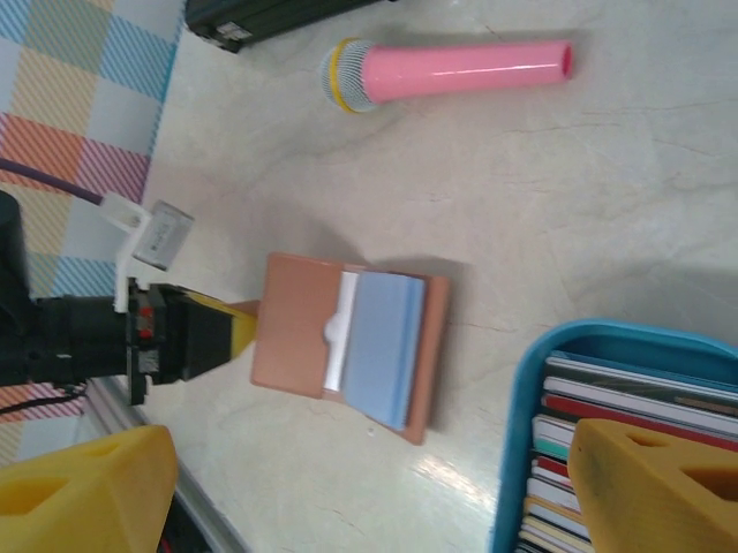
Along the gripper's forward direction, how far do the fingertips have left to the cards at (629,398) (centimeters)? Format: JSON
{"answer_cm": 8.5}
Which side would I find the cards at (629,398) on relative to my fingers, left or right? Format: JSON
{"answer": "right"}
